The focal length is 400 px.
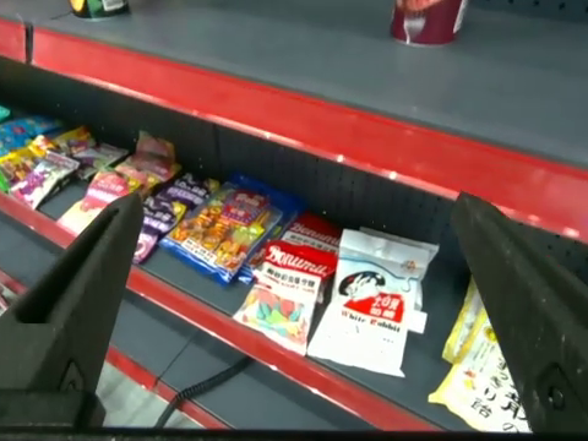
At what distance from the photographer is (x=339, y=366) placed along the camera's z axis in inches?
23.38

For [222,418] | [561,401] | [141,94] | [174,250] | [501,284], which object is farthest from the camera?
[222,418]

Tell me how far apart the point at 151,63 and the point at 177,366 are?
0.84 m

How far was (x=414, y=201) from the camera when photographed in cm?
71.1

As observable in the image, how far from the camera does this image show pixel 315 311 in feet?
2.11

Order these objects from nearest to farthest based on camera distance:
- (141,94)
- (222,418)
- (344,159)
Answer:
(344,159) → (141,94) → (222,418)

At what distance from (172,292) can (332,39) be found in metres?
0.48

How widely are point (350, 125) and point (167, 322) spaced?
0.94 meters

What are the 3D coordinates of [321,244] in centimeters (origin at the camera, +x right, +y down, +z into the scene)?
(5.0, 4.5, 73.6)

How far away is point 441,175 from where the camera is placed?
0.958 ft

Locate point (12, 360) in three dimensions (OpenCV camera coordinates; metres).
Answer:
(-0.049, 0.025, 0.067)

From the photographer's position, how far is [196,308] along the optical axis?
0.66 metres

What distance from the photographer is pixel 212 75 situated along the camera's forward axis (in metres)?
0.35

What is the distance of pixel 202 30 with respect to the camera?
438 mm

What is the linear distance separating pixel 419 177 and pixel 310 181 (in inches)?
19.65

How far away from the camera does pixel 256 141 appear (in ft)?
2.60

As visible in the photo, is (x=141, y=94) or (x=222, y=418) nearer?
(x=141, y=94)

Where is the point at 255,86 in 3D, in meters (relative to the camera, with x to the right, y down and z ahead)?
(-0.032, -0.112, 0.337)

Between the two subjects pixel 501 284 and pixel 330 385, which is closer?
pixel 501 284

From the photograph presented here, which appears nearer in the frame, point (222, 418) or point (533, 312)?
point (533, 312)

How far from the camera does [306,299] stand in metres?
0.64

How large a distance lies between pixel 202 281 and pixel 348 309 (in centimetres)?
25.2

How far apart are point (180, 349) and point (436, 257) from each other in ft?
2.23
